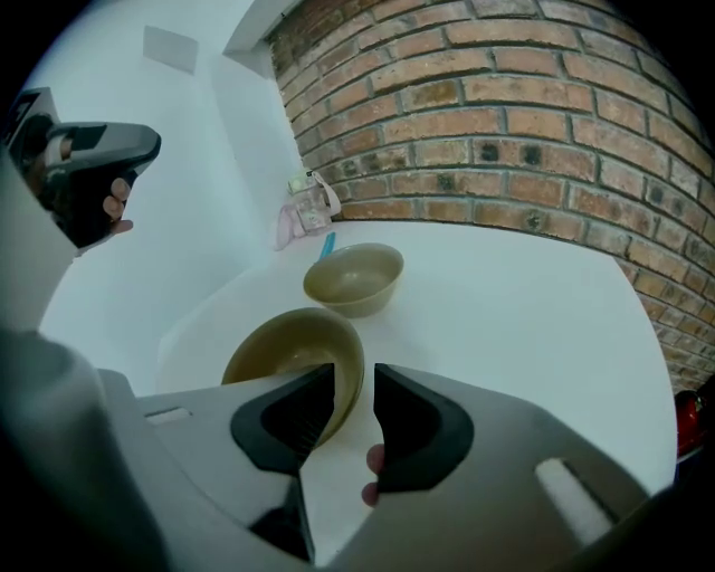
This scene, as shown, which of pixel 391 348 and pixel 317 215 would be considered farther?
pixel 317 215

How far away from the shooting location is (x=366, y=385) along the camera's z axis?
0.442 ft

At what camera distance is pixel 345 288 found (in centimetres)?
23.0

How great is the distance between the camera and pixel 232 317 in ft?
0.855

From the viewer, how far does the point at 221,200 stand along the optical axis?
13.67 inches

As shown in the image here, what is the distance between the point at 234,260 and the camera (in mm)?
407

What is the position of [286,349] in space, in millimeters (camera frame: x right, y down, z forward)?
(-71, 67, 156)

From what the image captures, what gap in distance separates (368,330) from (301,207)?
1.295ft

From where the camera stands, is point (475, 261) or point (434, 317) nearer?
point (434, 317)

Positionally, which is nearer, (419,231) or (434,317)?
(434,317)

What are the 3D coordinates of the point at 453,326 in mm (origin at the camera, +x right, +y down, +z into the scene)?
(100, 46, 159)

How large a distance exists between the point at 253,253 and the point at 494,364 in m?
0.561

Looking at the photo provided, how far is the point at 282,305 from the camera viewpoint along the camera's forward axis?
9.99 inches

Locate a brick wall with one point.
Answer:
[525,123]

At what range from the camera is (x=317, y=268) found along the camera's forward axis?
0.219 metres

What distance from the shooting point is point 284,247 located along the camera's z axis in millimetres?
471

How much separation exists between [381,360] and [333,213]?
0.437 meters

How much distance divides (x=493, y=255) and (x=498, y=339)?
0.160 m
